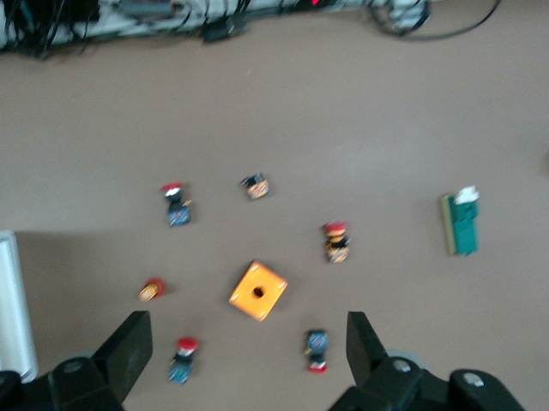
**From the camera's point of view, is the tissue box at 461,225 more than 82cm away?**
No

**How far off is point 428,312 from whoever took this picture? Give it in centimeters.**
68.7cm

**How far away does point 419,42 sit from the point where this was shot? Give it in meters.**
0.678m

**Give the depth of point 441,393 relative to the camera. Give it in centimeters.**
10.0cm

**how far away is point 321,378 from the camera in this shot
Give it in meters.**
0.674m

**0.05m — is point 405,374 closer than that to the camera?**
No

